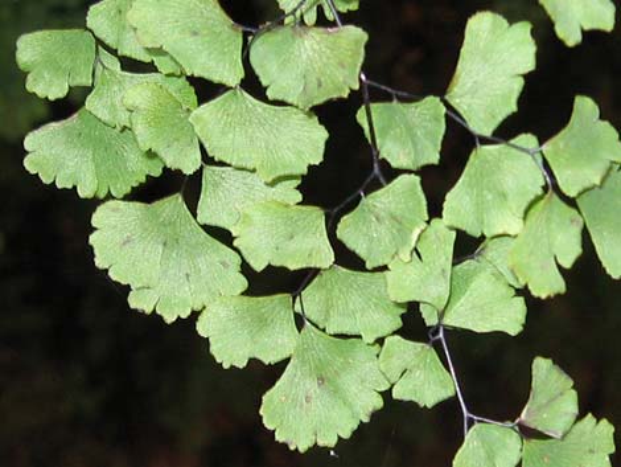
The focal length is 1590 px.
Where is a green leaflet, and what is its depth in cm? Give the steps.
Location: (164, 257)
Edges: (93, 218), (237, 294)
Apparent size = sqrt((237 - 93)^2 + (294 - 218)^2) = 163 px
Actual size: about 1.9 cm
Depth = focal length * actual size / apparent size = 1590 * 1.9 / 163 = 18.5 cm
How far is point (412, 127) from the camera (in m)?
0.172
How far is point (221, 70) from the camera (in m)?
0.171
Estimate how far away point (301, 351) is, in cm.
18.7
